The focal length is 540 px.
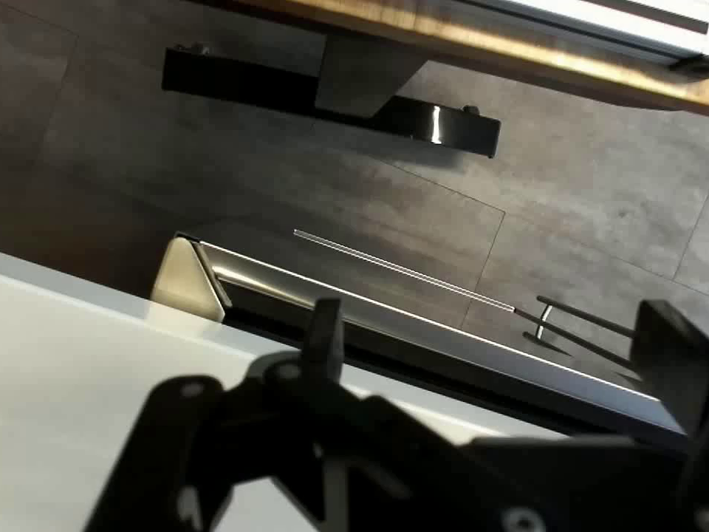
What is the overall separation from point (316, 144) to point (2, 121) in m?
0.56

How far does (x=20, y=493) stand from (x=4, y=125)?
3.070ft

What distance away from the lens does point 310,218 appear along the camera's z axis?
1.10m

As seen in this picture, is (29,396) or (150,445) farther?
(29,396)

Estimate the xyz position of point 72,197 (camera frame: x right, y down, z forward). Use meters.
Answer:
(-0.525, -0.128, 1.043)

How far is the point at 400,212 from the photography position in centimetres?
112.1

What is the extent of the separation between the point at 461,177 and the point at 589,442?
106.7 centimetres

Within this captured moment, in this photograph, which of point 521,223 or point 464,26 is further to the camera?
point 521,223

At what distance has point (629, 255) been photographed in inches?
47.06

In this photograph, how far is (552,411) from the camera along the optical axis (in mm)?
371

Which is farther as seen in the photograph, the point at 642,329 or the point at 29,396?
the point at 29,396

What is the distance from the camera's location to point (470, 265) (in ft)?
3.79

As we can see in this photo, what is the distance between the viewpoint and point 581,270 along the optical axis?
118.7 centimetres

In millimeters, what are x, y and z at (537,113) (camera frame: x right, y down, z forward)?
(384, -321, 1120)

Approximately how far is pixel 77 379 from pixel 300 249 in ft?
2.75

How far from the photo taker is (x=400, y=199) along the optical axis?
111.7 centimetres

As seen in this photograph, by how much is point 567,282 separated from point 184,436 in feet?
3.94

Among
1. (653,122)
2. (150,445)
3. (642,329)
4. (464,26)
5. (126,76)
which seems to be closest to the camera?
(150,445)

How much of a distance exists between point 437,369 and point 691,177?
1.12m

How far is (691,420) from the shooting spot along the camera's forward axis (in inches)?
4.90

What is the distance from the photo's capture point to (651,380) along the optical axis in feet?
0.47

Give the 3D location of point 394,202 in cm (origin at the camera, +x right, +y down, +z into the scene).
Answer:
(8.4, -13.2, 111.6)

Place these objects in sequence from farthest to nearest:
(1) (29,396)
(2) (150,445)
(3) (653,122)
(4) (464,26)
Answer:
(3) (653,122)
(4) (464,26)
(1) (29,396)
(2) (150,445)
